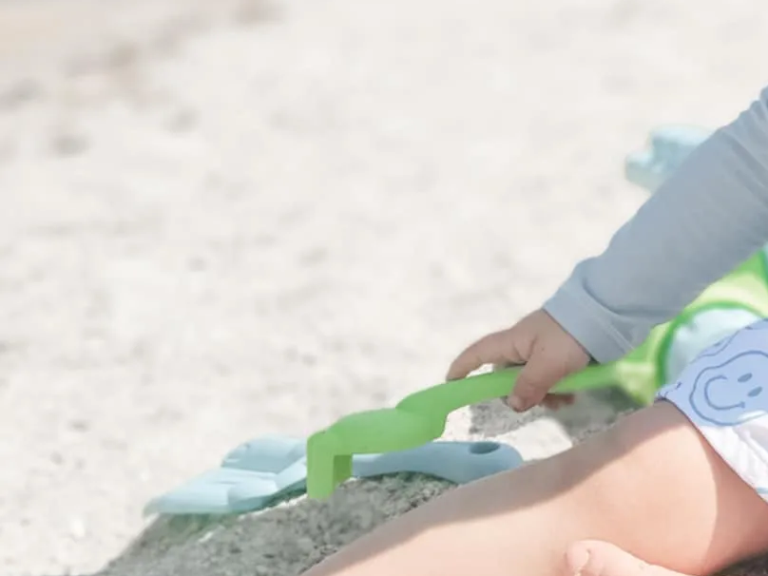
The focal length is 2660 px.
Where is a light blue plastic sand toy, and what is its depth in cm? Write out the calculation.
Position in the image: (285, 475)
Edges: (152, 498), (514, 451)
Apparent size = √((514 − 152)² + (498 − 451)²) = 365 px
Physical size ≈ 15.3 cm
Depth = focal length × physical size / apparent size = 2660 × 15.3 / 365 = 111.5 cm
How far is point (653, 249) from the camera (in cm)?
106.8
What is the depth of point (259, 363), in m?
1.334
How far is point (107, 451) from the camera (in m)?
1.227
